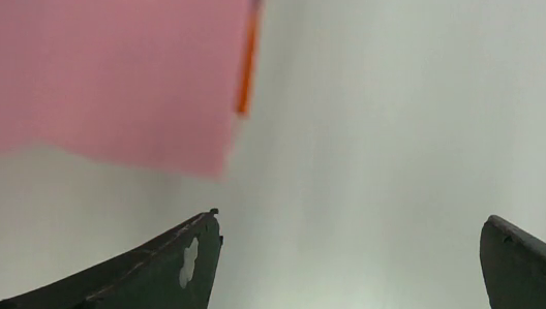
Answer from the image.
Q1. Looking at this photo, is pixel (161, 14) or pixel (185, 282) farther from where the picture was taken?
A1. pixel (161, 14)

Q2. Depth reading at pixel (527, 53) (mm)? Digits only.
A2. 415

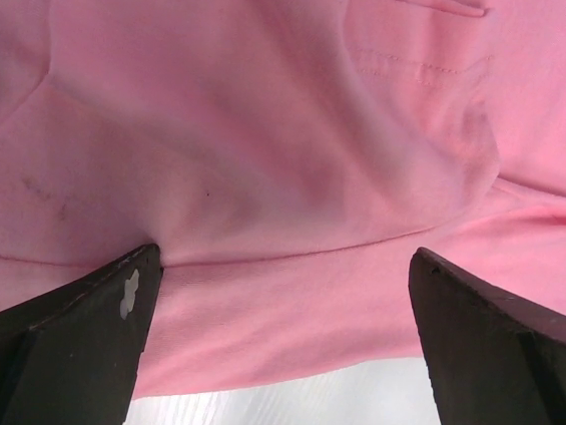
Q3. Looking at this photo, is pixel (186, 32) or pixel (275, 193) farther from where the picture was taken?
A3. pixel (275, 193)

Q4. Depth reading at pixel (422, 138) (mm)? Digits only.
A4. 166

